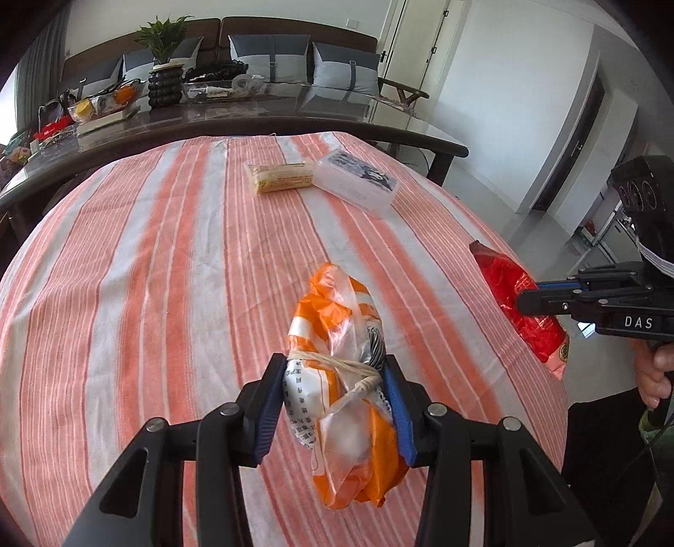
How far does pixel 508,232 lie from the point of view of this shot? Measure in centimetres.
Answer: Estimated at 146.2 cm.
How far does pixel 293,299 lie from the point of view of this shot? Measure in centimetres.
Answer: Estimated at 17.5 cm.
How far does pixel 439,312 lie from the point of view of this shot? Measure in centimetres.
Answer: Estimated at 19.7 cm.
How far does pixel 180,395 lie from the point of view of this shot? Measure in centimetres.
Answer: Estimated at 11.7 cm.
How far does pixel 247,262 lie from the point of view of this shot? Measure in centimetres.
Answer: Estimated at 18.6 cm.
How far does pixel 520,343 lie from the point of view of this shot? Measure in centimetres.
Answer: Estimated at 19.1 cm.
